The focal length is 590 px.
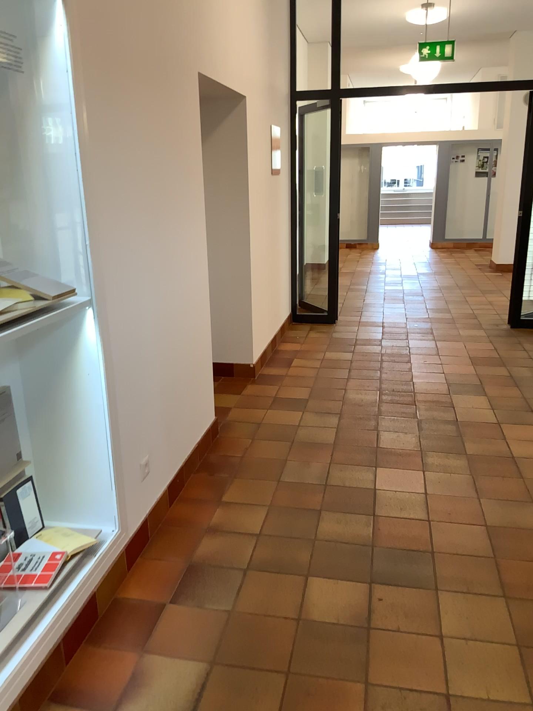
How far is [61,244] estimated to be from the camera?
7.02 ft

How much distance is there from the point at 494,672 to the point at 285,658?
0.67 meters

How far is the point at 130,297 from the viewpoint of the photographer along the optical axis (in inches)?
97.2

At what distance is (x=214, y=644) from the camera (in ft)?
6.76

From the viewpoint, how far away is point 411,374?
4746mm

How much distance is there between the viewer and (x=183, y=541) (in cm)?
263

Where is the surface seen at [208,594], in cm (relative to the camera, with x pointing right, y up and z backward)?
(-22, -96, -231)

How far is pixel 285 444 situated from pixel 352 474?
0.53m

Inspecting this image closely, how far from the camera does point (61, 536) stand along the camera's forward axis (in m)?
2.26

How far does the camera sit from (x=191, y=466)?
3.31 metres

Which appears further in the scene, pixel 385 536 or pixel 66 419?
pixel 385 536

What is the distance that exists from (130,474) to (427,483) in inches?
60.3

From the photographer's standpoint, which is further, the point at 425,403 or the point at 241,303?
the point at 241,303

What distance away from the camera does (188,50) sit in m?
3.01

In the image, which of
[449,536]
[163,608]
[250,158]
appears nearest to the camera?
[163,608]

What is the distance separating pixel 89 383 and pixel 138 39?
1403 millimetres

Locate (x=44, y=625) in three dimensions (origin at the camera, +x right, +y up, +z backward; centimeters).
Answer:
(-71, -89, -190)

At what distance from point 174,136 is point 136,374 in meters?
1.18

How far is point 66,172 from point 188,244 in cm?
111

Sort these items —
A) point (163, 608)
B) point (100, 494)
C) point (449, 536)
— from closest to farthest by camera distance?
point (163, 608) → point (100, 494) → point (449, 536)

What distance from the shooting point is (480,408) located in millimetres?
4086

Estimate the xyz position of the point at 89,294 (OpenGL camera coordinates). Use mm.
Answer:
(-645, 195, -2164)

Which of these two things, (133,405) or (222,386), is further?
(222,386)
